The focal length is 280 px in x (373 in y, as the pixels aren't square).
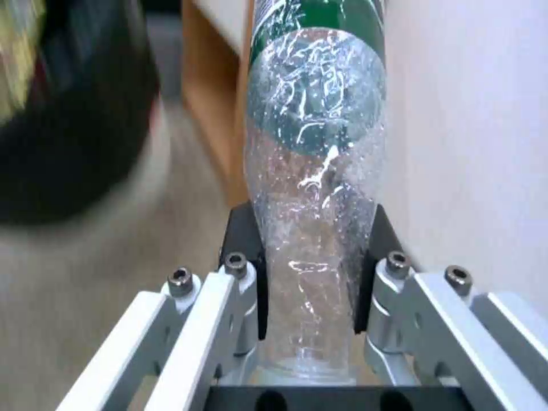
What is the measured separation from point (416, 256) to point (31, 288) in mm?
711

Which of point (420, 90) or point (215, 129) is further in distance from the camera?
point (215, 129)

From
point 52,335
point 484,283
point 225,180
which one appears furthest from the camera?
point 225,180

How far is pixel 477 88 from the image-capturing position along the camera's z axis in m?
0.488

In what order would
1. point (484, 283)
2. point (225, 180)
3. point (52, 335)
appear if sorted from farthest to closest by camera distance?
point (225, 180) → point (484, 283) → point (52, 335)

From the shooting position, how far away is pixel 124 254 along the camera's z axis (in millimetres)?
515

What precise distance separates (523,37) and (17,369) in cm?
81.2

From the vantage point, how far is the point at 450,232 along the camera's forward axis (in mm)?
550

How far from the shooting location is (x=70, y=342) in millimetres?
406

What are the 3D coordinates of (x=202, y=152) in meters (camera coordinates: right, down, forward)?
(-0.195, -0.107, 0.757)

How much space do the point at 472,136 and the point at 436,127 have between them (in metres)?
0.065

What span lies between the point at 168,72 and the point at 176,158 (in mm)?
273

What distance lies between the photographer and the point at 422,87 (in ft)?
1.857

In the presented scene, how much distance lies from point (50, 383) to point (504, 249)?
71.0 cm

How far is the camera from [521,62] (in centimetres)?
43.7

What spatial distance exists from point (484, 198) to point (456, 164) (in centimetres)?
6.6

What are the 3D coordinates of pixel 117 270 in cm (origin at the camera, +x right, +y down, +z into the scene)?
(-27.7, 8.7, 49.4)

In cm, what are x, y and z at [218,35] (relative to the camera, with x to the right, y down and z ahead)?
(-16.9, -38.6, 84.1)

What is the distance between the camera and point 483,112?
19.06 inches

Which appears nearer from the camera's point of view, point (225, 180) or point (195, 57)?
point (225, 180)

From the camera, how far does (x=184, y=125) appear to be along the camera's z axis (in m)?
0.818

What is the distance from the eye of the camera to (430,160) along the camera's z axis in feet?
1.863
